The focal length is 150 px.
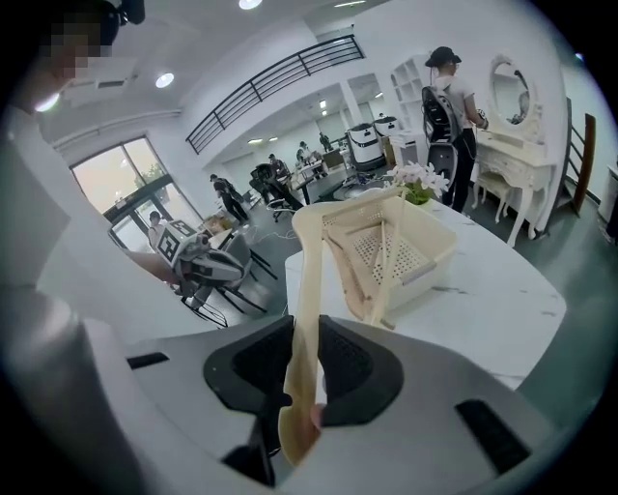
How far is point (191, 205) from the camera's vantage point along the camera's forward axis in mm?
4019

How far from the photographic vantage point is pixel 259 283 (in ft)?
5.984

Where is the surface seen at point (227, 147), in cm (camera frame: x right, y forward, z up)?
(-267.3, 388.7, 322.0)

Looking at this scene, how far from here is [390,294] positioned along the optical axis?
9.69 inches

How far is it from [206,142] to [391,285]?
6.095m

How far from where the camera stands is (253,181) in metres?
2.530

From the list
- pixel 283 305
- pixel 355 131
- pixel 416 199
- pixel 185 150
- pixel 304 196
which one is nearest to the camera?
pixel 416 199

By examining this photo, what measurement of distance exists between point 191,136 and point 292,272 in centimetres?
626.3

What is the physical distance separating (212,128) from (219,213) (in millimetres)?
2877

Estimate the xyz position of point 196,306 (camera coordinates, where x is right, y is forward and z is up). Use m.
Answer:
(-1.183, 1.244, -0.649)

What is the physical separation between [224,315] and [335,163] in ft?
16.631

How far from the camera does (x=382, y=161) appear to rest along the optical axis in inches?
113.75

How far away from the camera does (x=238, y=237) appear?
1.157 metres

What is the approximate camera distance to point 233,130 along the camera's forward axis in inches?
136.94

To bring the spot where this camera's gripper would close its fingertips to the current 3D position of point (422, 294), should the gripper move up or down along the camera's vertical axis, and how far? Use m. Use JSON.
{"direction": "down", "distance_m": 0.069}

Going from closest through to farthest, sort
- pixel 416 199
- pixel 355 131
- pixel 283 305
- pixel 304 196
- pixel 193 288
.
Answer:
pixel 193 288
pixel 416 199
pixel 283 305
pixel 304 196
pixel 355 131

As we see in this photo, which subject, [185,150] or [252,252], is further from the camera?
[185,150]

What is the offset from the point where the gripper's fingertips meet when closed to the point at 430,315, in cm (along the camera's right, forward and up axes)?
(28.3, 14.8, -10.7)

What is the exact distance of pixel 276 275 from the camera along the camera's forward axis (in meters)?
1.811

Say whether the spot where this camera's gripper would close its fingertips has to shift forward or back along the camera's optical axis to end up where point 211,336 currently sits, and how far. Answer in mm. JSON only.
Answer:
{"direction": "back", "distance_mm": 46}

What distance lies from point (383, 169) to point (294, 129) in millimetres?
3447

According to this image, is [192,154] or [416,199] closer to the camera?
[416,199]

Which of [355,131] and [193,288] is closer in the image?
[193,288]

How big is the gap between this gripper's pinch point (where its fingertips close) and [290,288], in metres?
0.430

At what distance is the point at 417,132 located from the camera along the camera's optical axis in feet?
5.148

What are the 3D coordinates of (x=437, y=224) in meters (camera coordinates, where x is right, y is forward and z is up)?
(0.288, 0.260, 0.046)

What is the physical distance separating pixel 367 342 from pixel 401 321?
0.311m
